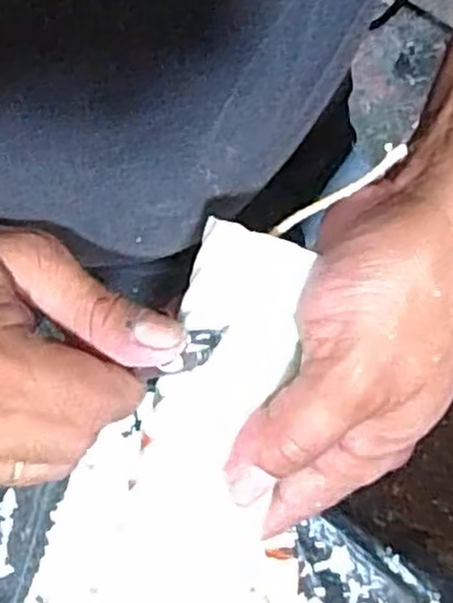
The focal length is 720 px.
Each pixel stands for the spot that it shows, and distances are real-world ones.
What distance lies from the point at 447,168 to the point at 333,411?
89mm

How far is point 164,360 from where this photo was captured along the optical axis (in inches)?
9.65

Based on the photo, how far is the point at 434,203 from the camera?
233 millimetres

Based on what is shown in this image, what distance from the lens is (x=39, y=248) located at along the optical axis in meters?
0.246

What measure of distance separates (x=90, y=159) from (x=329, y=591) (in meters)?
0.362

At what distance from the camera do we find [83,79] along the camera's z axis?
21.0 centimetres

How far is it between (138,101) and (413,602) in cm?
40.8

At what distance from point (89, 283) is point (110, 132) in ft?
0.175

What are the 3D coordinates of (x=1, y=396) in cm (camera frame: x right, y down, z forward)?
(-6.8, 2.8, 21.6)

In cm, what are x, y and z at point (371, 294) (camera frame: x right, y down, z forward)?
(4.3, -0.3, 22.2)

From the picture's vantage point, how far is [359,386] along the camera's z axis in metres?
0.220

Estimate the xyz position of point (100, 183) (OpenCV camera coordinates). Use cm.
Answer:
(-4.5, -4.3, 25.2)

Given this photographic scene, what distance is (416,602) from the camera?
501mm

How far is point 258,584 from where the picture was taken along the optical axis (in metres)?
0.488

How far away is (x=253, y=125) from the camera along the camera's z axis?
264 millimetres

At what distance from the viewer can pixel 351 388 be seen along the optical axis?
0.726ft
